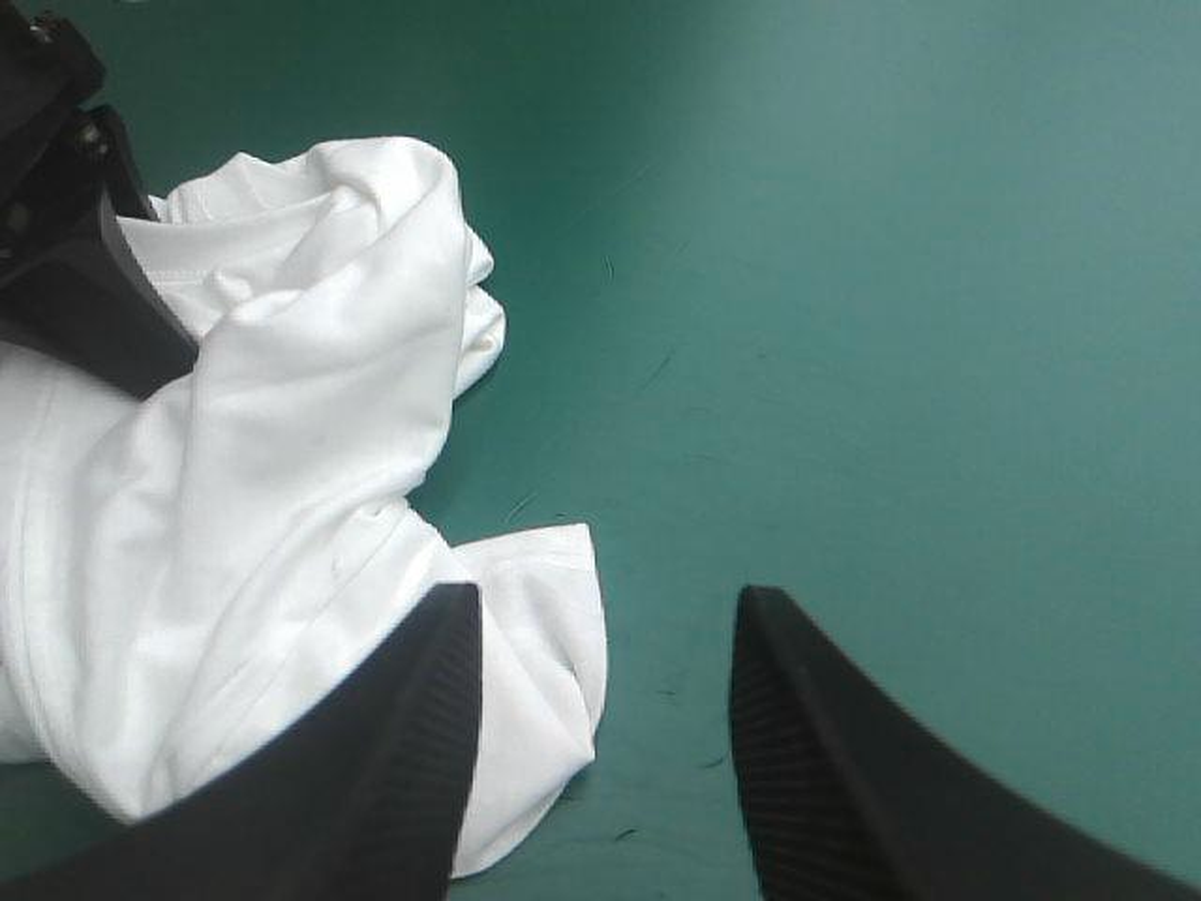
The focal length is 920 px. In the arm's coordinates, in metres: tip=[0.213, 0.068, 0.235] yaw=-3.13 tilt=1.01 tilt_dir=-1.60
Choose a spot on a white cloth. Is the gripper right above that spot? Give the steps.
White cloth: at (214, 543)
Spot straight below the gripper: (555, 881)
Gap right in the image ≈ -0.100 m
Gap up in the image ≈ 0.076 m
Image right, in the arm's axes = (cos(yaw), sin(yaw)) = (cos(-3.13), sin(-3.13)) = (-1.000, -0.012)
Image up, in the arm's axes = (-sin(yaw), cos(yaw)) = (0.012, -1.000)
Move = gap right · image right + gap up · image up = -0.100 · (-1.000, -0.012) + 0.076 · (0.012, -1.000) = (0.101, -0.075) m
Target = tip + move = (0.213, 0.068) + (0.101, -0.075) = (0.314, -0.007) m
Length of the move = √(0.101² + (-0.075)²) = 0.126 m
Lined up (within 0.02 m)? 0.126 ≥ 0.02, so no
